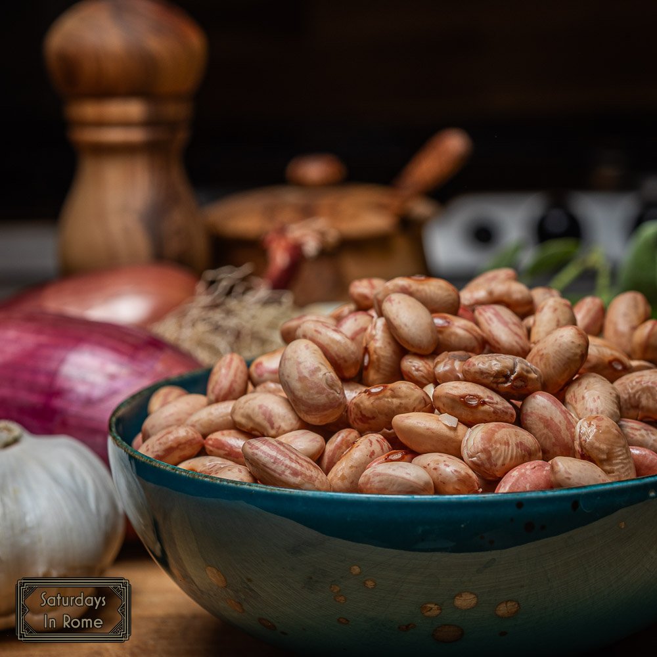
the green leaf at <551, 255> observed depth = 46.6 centimetres
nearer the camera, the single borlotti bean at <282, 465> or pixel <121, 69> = The single borlotti bean at <282, 465>
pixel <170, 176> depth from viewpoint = 52.6 centimetres
